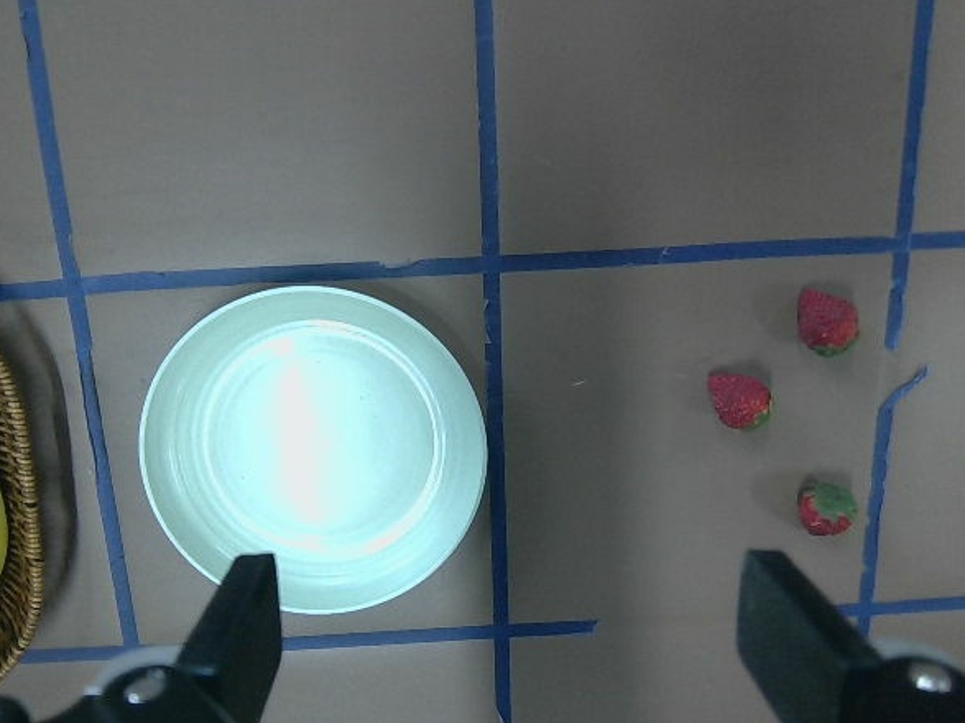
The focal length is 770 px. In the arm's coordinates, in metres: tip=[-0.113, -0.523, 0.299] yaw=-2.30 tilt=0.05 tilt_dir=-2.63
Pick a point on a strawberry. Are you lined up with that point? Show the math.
Strawberry: at (740, 396)
Going straight down, the gripper lands at: (460, 340)
Offset right in the image ≈ 0.158 m
Offset up in the image ≈ -0.033 m
Image right, in the arm's axes = (cos(yaw), sin(yaw)) = (cos(-2.30), sin(-2.30)) = (-0.666, -0.746)
Image up, in the arm's axes = (-sin(yaw), cos(yaw)) = (0.746, -0.666)
Move = offset right · image right + offset up · image up = 0.158 · (-0.666, -0.746) + (-0.033) · (0.746, -0.666) = (-0.130, -0.096) m
Target = tip + move = (-0.113, -0.523) + (-0.130, -0.096) = (-0.243, -0.619) m
Length of the move = √((-0.130)² + (-0.096)²) = 0.162 m
Lined up (within 0.02 m)? 0.162 ≥ 0.02, so no
